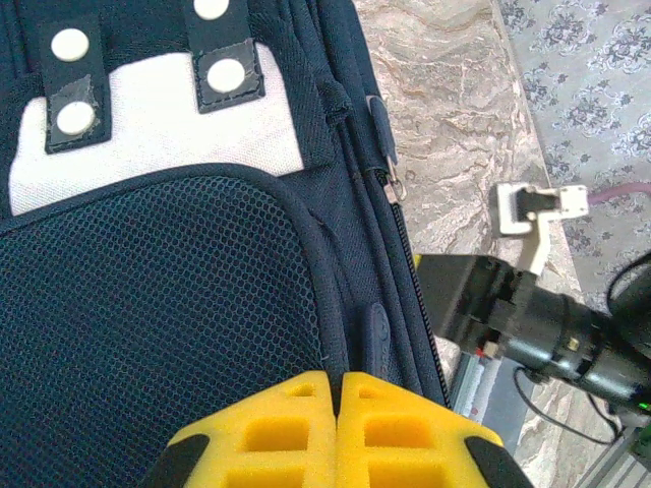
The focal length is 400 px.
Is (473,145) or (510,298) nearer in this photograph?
(510,298)

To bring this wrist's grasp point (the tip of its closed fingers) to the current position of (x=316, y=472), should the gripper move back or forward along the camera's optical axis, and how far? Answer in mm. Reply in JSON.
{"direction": "back", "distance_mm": 38}

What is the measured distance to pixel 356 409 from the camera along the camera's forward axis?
0.071 m

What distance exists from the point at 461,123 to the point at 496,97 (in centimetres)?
8.6

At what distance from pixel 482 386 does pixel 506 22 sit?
500 millimetres

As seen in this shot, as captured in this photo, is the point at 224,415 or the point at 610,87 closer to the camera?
the point at 224,415

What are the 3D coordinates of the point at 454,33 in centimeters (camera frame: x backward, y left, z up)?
(-48.4, -16.0, 25.8)

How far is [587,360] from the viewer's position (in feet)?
0.764

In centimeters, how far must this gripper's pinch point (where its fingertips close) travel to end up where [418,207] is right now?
35.6

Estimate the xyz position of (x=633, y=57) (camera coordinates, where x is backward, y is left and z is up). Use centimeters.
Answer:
(-48.5, -38.0, 22.9)

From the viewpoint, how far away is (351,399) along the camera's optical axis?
0.075m

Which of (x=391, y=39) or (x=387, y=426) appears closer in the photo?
(x=387, y=426)

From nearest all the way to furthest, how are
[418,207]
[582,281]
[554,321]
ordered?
[554,321]
[418,207]
[582,281]

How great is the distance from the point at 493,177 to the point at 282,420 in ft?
1.599

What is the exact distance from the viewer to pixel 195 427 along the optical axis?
6.7 cm

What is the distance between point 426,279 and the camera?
26.7cm

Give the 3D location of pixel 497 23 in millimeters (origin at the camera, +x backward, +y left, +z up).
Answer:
(-530, -234, 295)

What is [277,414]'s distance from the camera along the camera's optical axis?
71mm

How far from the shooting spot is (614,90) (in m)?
0.509

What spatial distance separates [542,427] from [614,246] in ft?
0.916

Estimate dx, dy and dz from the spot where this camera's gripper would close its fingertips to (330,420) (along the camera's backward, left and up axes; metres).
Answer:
(0.025, 0.001, 0.004)

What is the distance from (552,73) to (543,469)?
20.45 inches

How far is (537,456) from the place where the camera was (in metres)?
0.479

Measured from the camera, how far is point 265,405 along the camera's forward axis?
73 mm

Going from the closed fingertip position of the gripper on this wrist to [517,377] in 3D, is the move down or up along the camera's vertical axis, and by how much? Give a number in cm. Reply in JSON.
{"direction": "down", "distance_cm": 11.6}

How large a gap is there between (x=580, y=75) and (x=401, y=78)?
0.281 metres

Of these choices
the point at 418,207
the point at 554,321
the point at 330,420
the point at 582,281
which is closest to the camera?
the point at 330,420
